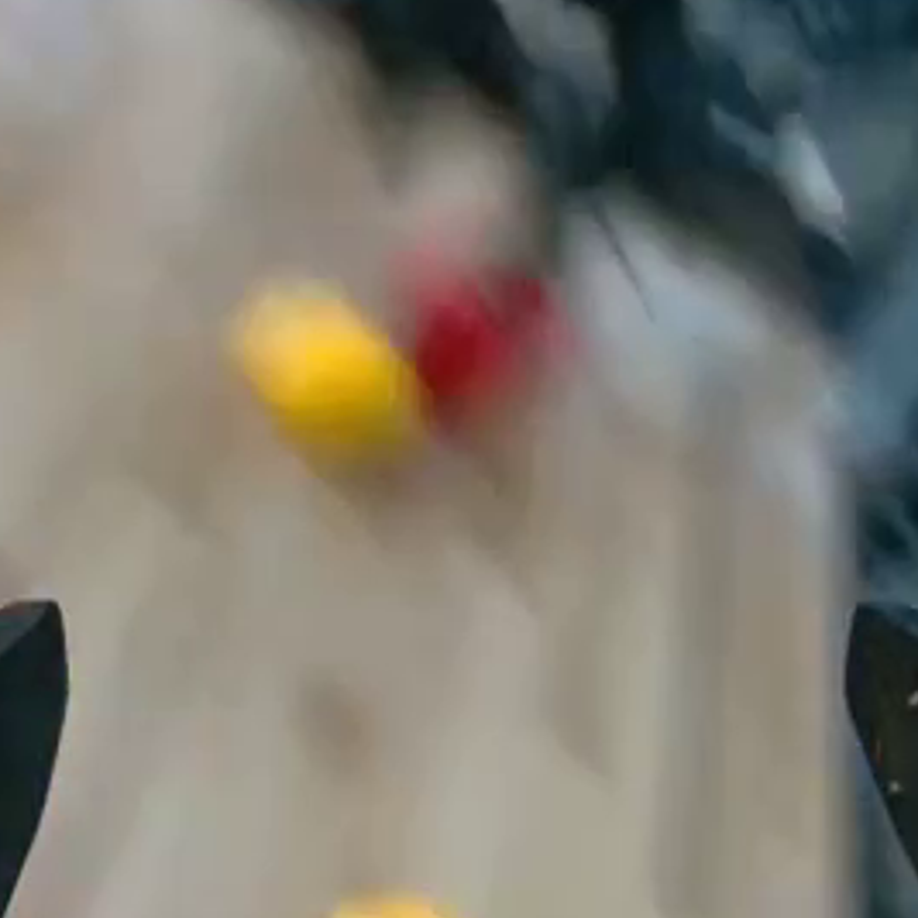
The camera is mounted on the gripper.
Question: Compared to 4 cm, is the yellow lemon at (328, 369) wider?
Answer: yes

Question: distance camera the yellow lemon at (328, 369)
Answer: ~46.6 cm

